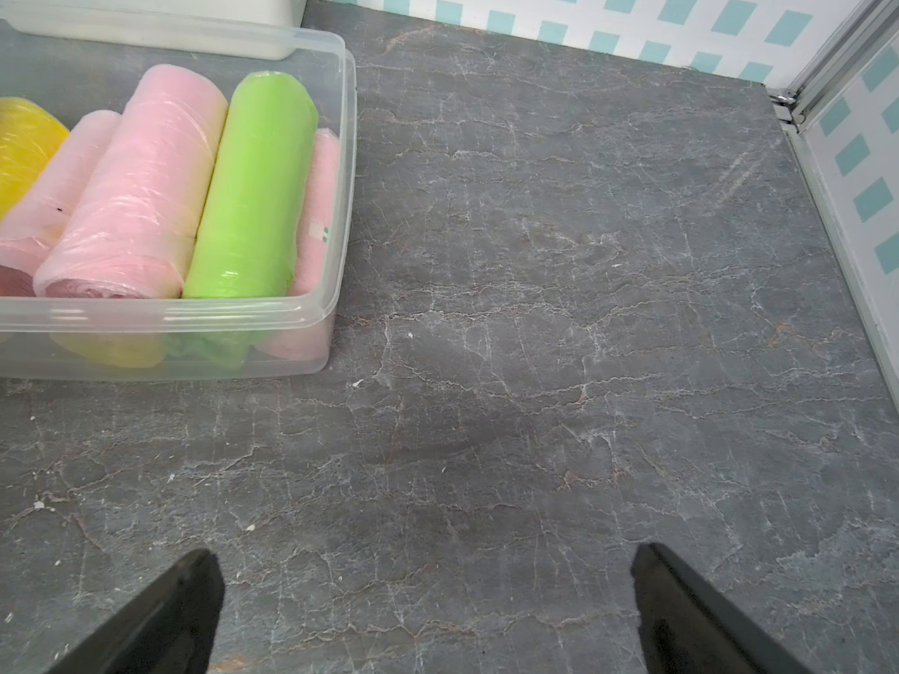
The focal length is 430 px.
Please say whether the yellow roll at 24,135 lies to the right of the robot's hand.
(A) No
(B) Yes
(A) No

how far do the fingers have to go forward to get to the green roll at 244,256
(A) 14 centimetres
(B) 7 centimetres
(A) 14 centimetres

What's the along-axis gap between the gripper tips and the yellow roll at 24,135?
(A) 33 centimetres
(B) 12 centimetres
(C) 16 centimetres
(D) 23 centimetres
(D) 23 centimetres

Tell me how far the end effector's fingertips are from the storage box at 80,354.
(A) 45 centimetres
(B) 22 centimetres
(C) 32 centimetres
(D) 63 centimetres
(B) 22 centimetres

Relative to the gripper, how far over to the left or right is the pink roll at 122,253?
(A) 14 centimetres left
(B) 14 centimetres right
(A) 14 centimetres left

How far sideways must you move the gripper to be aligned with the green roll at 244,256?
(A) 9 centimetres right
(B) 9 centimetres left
(B) 9 centimetres left

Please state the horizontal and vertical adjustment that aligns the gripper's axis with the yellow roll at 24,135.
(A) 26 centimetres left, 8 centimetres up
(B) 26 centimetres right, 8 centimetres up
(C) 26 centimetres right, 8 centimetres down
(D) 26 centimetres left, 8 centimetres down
(A) 26 centimetres left, 8 centimetres up

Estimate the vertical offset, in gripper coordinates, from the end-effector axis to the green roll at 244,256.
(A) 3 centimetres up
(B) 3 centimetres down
(A) 3 centimetres up

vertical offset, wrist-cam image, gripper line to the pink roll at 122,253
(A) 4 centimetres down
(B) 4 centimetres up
(B) 4 centimetres up

